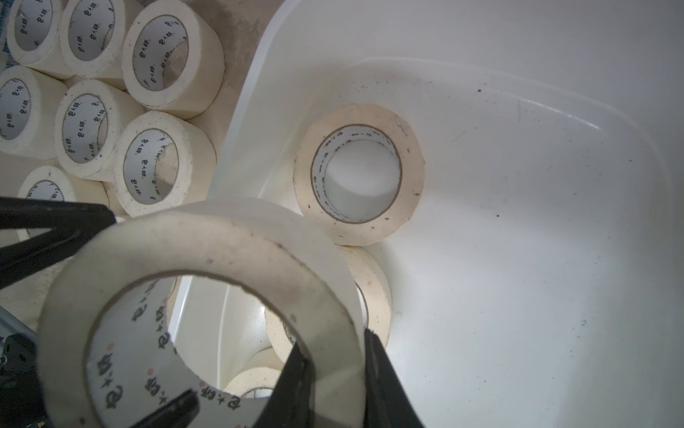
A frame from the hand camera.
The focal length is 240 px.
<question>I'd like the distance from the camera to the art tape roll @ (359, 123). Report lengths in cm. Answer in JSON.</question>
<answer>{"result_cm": 21.4}</answer>
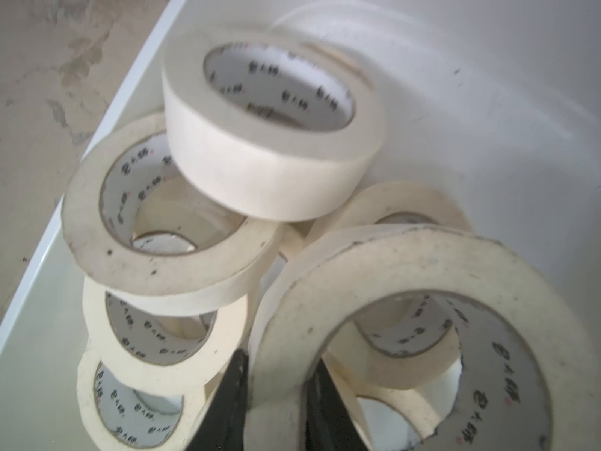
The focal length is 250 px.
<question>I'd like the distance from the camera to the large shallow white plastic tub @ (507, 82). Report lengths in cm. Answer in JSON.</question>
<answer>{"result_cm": 19.2}</answer>
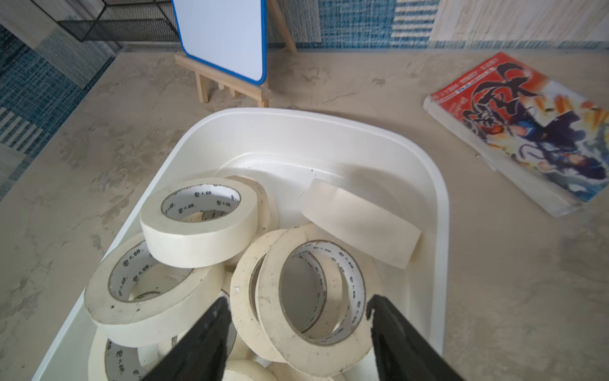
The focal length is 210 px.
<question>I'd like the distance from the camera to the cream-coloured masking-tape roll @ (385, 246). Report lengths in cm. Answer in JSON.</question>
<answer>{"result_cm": 19.9}</answer>
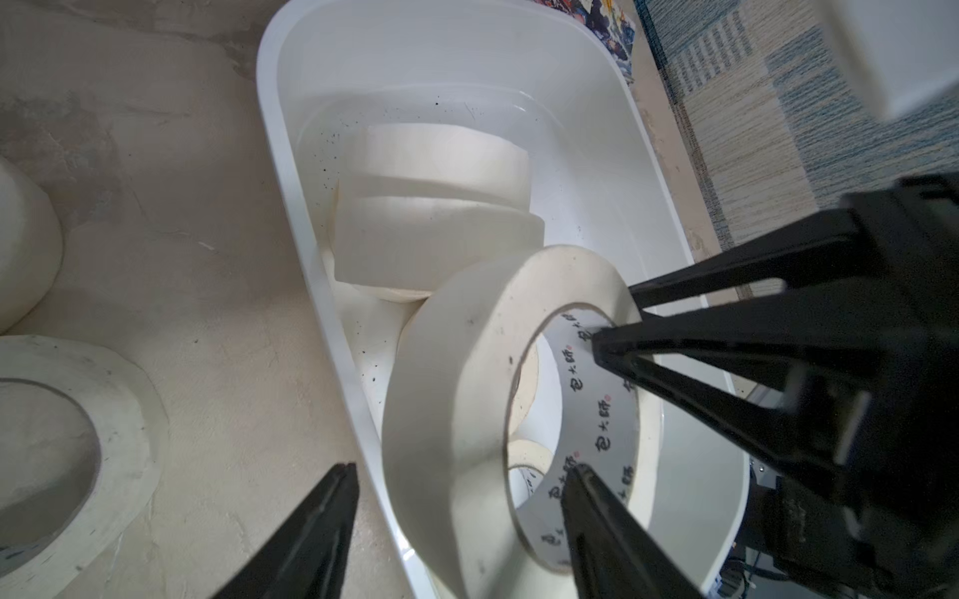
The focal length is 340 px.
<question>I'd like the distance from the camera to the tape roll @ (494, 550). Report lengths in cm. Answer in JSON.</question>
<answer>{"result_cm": 8.7}</answer>
